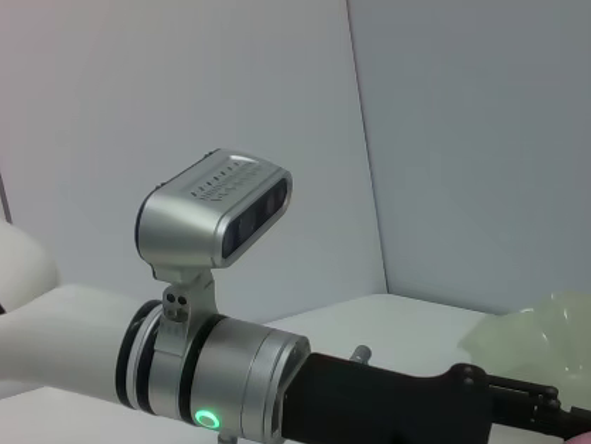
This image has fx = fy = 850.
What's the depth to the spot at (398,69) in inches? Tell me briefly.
Roughly 35.6 in from the viewpoint.
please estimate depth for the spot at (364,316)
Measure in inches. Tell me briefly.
36.4 in from the camera.
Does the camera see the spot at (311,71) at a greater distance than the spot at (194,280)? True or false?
True
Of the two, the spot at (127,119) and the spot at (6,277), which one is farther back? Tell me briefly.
The spot at (127,119), by depth.
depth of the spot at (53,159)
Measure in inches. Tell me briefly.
Depth: 33.5 in.
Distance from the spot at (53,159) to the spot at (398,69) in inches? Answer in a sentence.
It's about 14.2 in.
